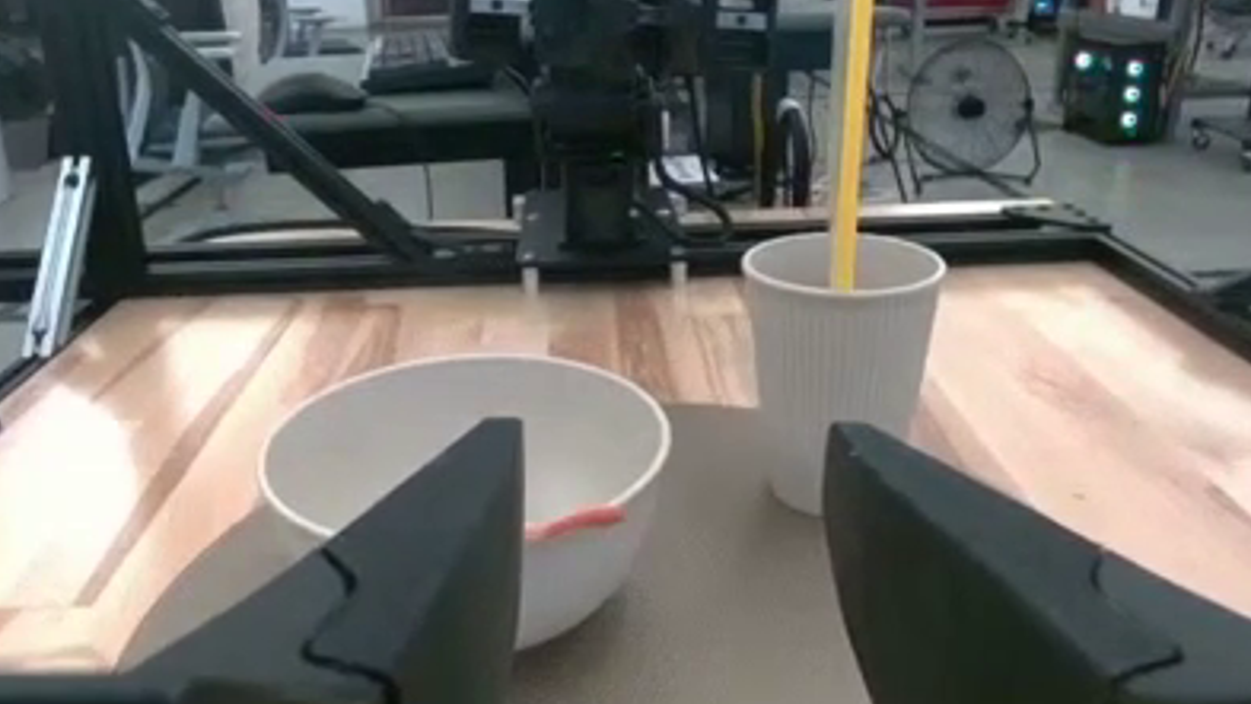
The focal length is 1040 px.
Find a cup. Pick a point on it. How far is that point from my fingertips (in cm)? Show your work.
Where the fingertips would meet: pixel (678, 462), depth ≈ 10.9 cm
Cup: pixel (841, 342), depth ≈ 40.3 cm
Forward = object depth - fingertip depth = 40.3 - 10.9 = 29.4 cm
Right of the fingertips ≈ 9.2 cm
Down from the fingertips ≈ 0.3 cm
Straight-line distance = sqrt(forward^2 + right^2 + down^2) = sqrt(29.4^2 + 9.2^2 + 0.3^2) = 30.8 cm
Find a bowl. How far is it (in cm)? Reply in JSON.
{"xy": [361, 438], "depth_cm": 42.0}
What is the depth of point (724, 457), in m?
0.49
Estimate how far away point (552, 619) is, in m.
0.34
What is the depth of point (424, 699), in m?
0.07
